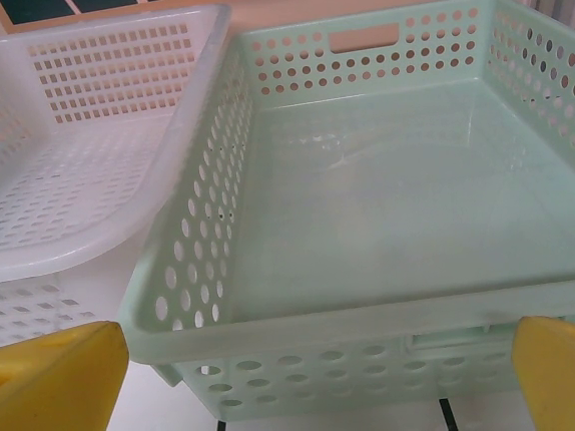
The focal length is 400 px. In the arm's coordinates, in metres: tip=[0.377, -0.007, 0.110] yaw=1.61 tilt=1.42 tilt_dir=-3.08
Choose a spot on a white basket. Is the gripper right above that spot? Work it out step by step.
White basket: pixel (90, 79)
Spot straight below the gripper: below the image
Error right in the image ≈ -0.238 m
Error up in the image ≈ 0.349 m
Image right, in the arm's axes = (cos(yaw), sin(yaw)) = (cos(1.61), sin(1.61)) = (-0.039, 0.999)
Image up, in the arm's axes = (-sin(yaw), cos(yaw)) = (-0.999, -0.039)
Move = error right × image right + error up × image up = -0.238 × (-0.039, 0.999) + 0.349 × (-0.999, -0.039) = (-0.339, -0.251) m
Goal = tip + move = (0.377, -0.007) + (-0.339, -0.251) = (0.038, -0.258) m
Length of the move = √((-0.339)² + (-0.251)²) = 0.422 m
Lined up (within 0.02 m)? 0.422 ≥ 0.02, so no
